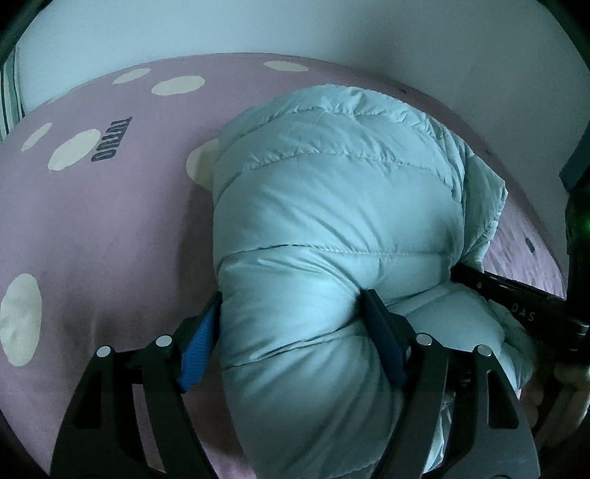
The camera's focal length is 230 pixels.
- the spot at pixel [173, 192] depth estimate: 18.5 cm
- distance camera to the spot at pixel [263, 257]: 9.6 cm
- the spot at pixel [148, 129] z distance from camera: 22.7 cm
- camera depth of the spot at pixel [421, 260]: 12.4 cm
